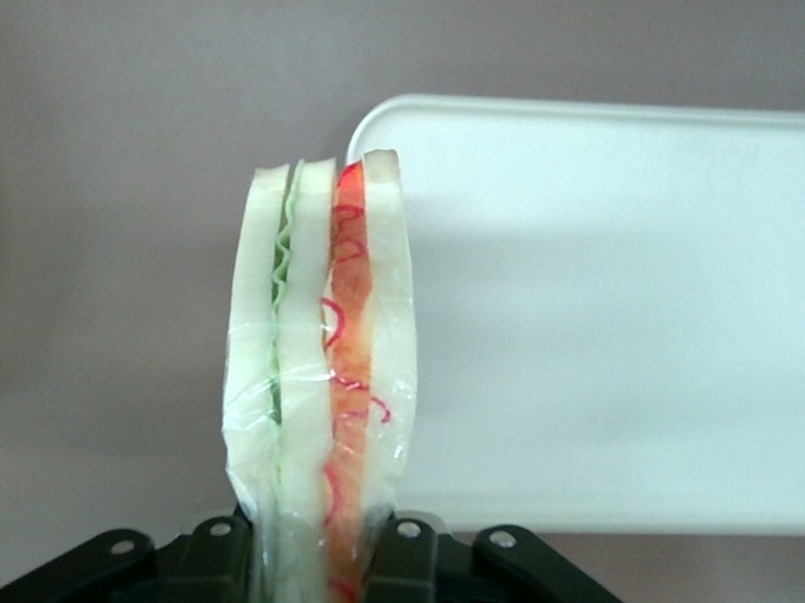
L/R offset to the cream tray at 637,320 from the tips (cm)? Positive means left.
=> -18.3
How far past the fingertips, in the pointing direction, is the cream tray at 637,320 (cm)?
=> 17.3
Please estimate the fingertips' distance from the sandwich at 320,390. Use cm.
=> 6.1
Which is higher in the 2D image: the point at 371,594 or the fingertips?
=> the fingertips
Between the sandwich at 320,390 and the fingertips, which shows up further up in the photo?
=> the sandwich at 320,390
